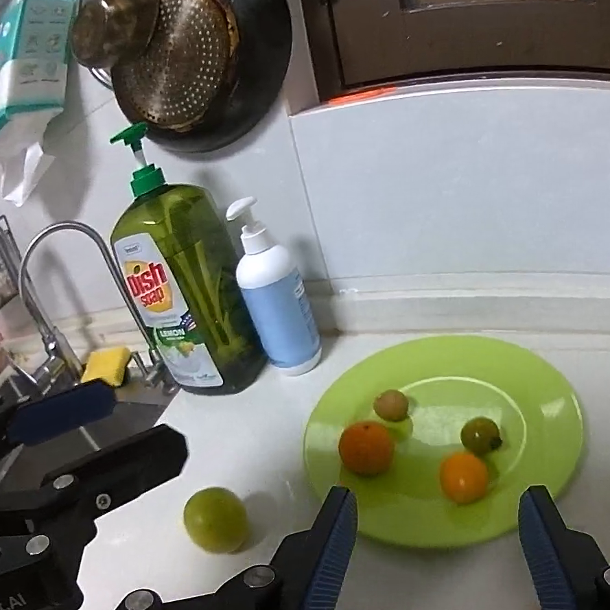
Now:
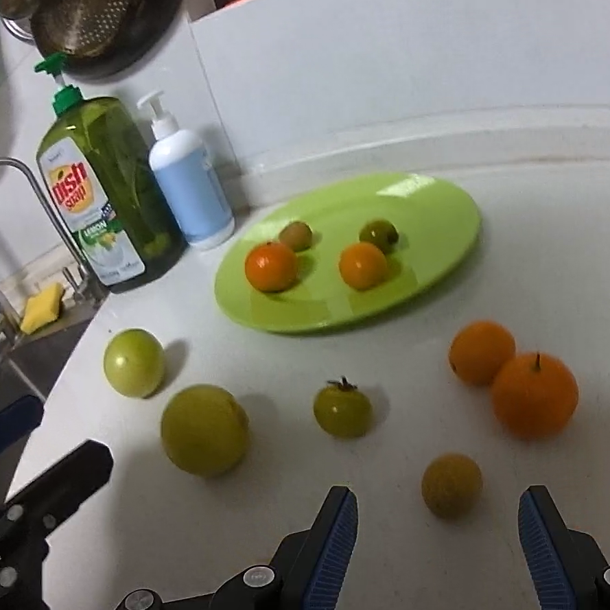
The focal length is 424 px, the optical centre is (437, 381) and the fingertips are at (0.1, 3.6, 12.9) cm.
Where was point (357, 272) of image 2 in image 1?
[460, 489]
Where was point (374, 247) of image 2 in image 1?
[477, 458]
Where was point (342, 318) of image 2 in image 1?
[439, 539]
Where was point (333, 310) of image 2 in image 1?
[429, 521]
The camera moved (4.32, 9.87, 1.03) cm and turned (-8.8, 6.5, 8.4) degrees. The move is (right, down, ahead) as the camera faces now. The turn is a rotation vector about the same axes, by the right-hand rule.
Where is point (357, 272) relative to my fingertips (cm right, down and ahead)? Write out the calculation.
Match in image 1: (460, 489)
Lens distortion: small
Without the rotation = (460, 489) rotated by (8.8, -6.5, -8.4) degrees = (422, 421)
Parallax in y = 421 - 272 = 149 px
Pixels from centre = 421 - 381 = 40 px
Depth = (focal length * move down - pixels from centre * move ahead) / parallax = (424 * 9.87 - 40 * 1.03) / 149 = (4184.88 - 41.2) / 149 = 4143.68 / 149 = 27.8 cm
Right of the camera ~ -5.4 cm
Down from the camera ~ -7.4 cm
Offset = (right, down, depth) - fingertips = (-5.4, -7.4, 27.8) - (0.1, 3.6, 12.9) = (-5.5, -11.0, 14.9) cm
Is that point where the fingertips would close? no
